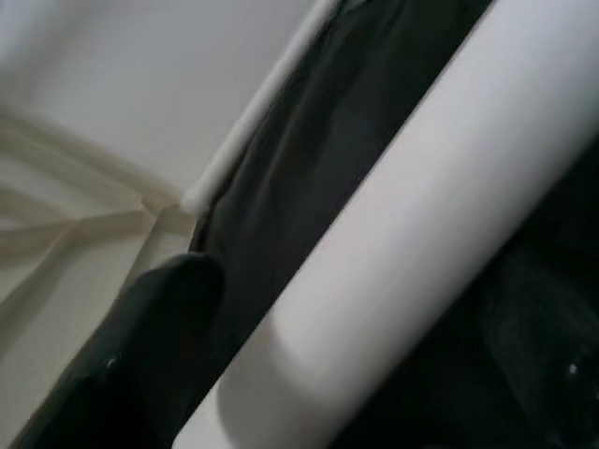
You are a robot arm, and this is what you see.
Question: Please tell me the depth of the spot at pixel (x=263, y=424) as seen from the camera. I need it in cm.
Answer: 7.8 cm

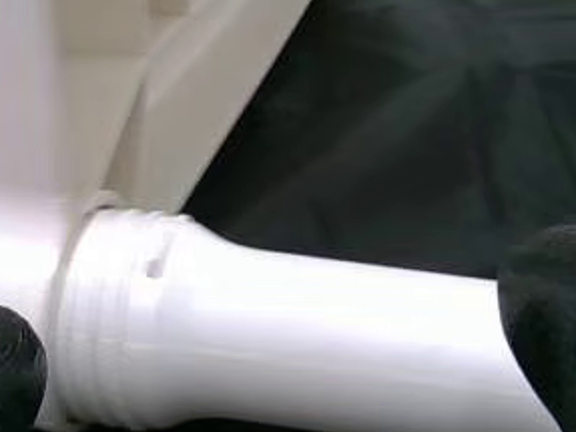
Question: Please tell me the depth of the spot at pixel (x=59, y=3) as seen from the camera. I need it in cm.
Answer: 13.7 cm

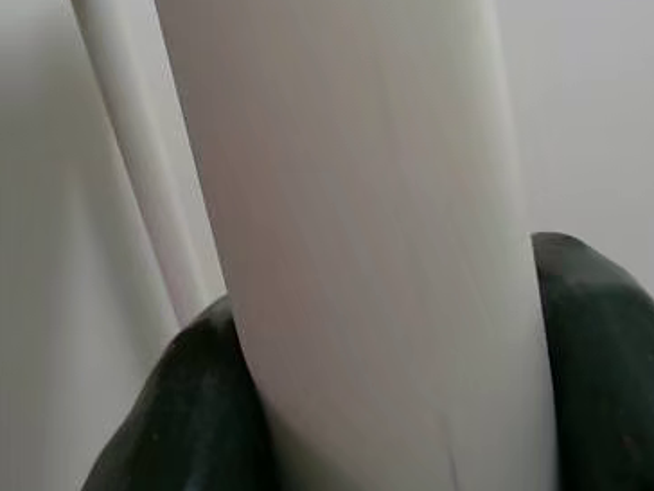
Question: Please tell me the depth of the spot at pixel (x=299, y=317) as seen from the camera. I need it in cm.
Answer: 6.4 cm

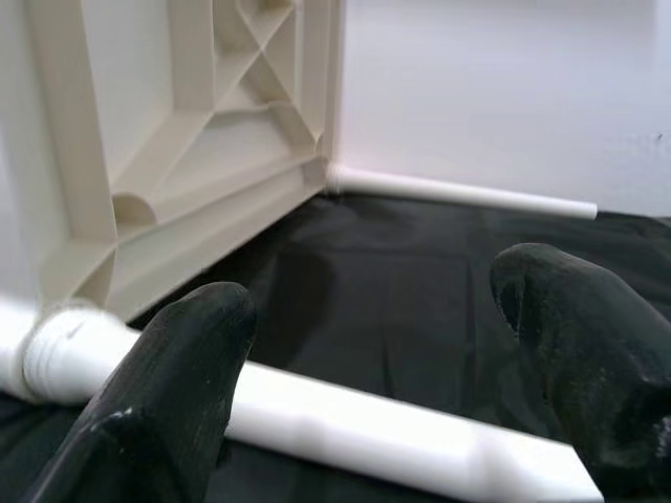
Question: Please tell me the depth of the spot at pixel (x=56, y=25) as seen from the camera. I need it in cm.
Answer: 18.4 cm

